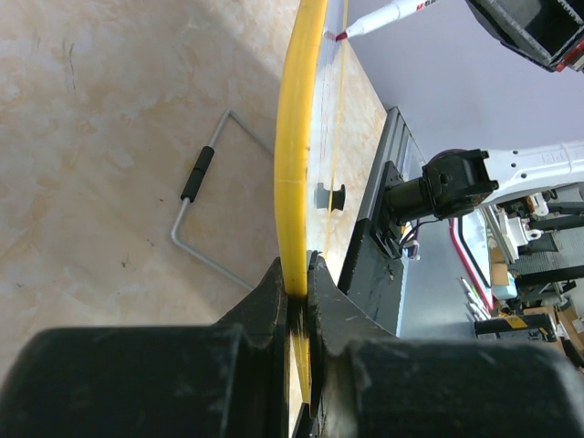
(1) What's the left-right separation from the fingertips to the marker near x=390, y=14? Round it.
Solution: For the marker near x=390, y=14: 5 cm right.
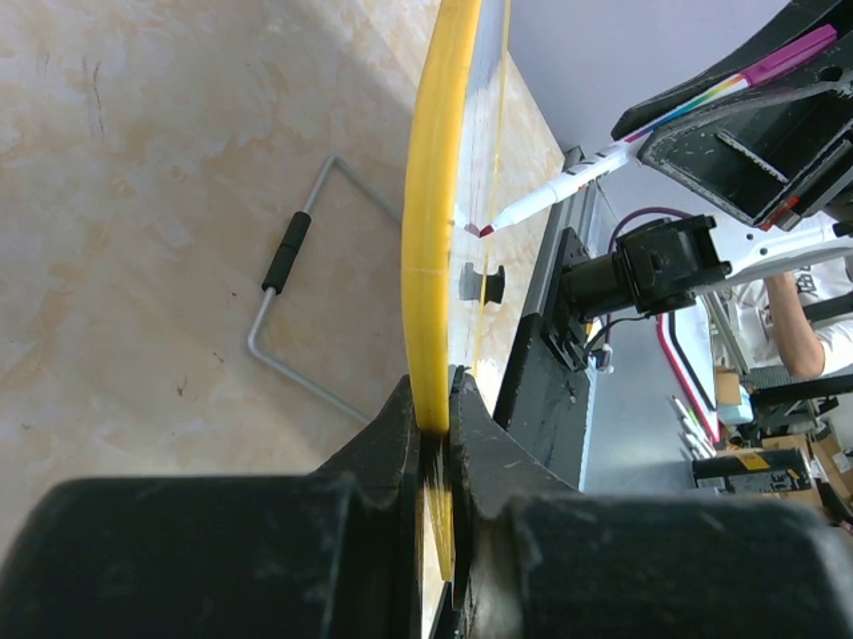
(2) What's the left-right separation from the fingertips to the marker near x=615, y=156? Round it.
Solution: For the marker near x=615, y=156: 7 cm right.
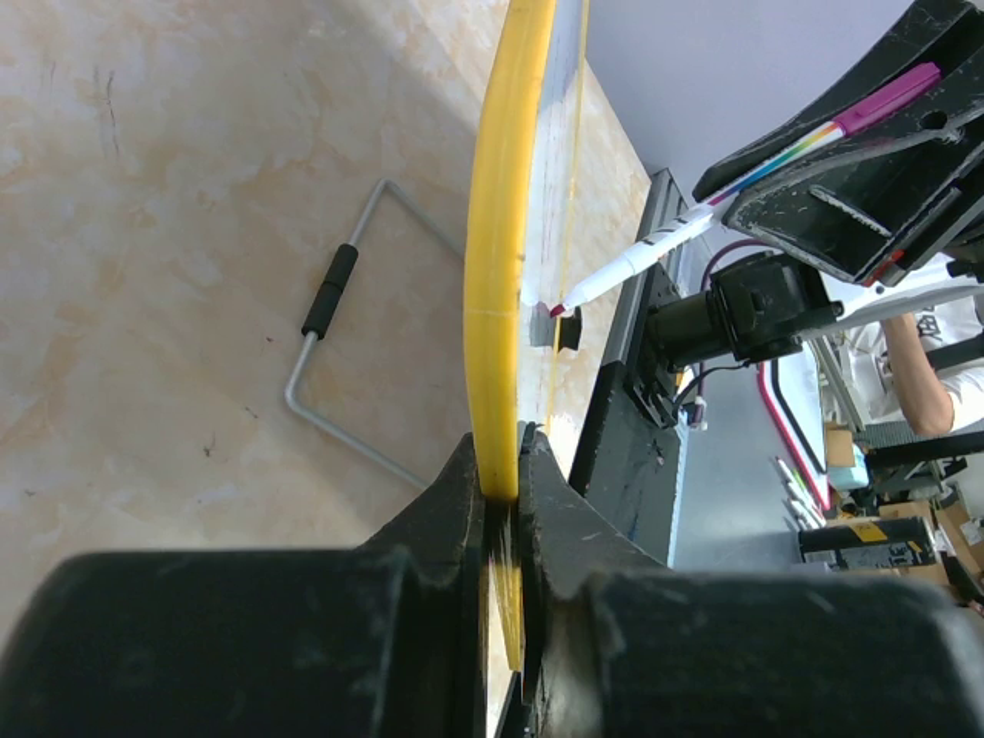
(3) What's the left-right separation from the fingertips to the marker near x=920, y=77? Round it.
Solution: For the marker near x=920, y=77: 15 cm right.
